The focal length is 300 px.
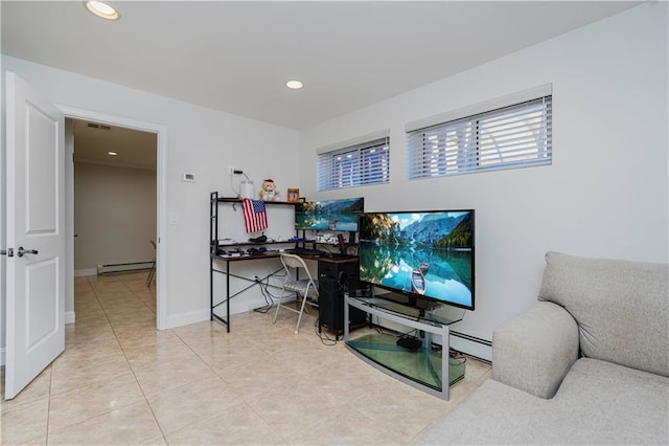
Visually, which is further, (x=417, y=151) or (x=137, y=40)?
(x=417, y=151)

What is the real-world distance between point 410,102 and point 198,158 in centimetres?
237

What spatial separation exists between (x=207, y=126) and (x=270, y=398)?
292 cm

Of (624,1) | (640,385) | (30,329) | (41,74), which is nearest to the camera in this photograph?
(640,385)

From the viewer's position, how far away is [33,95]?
83.0 inches

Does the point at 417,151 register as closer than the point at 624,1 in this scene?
No

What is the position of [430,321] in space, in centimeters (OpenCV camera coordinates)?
(65, 67, 204)

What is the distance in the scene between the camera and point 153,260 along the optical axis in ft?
21.9

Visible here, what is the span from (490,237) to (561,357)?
109cm

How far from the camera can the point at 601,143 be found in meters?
1.86

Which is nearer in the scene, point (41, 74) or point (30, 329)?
point (30, 329)

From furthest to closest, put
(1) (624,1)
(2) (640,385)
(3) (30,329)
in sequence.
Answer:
(3) (30,329)
(1) (624,1)
(2) (640,385)

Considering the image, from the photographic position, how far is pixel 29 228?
208cm

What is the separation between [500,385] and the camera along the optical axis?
132cm

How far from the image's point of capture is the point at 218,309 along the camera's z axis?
11.8 feet

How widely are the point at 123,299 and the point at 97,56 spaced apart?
327cm

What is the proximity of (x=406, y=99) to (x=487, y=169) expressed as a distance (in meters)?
1.07

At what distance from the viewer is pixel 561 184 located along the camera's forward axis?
2.02 meters

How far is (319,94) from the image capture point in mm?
3045

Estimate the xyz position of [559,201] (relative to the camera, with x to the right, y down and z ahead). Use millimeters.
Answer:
(1515, -144, 2025)

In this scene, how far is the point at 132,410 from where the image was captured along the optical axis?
5.87 ft

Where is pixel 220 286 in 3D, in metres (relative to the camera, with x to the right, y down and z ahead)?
(-1.37, 0.75, 3.59)

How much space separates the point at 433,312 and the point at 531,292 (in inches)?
27.7
